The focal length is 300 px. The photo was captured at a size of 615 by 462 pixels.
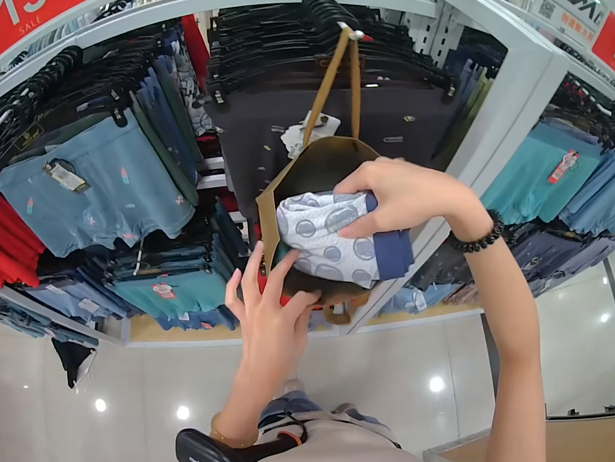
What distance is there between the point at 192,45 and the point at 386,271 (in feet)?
1.846

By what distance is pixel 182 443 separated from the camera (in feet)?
0.864

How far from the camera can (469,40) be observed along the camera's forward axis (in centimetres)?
44.2

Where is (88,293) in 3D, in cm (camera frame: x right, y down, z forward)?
(-59.8, 15.7, 62.7)

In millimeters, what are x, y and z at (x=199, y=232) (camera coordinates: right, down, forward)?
(-249, 0, 648)

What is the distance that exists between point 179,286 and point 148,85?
0.469m

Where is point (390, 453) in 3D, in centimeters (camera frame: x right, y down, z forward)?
(9.9, 25.1, 25.7)

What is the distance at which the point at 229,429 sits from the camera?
0.285 meters

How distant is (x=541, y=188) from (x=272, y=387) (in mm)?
582

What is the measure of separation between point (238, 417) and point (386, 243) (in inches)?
9.94

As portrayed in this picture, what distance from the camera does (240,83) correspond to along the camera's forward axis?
10.90 inches

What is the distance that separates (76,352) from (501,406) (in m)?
1.863

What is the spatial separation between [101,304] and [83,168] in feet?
1.979

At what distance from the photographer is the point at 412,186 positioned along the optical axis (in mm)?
219

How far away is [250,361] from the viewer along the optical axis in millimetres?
277

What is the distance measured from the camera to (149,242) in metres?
0.637

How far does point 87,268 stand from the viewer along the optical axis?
599 mm

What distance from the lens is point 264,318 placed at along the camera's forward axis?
272 millimetres
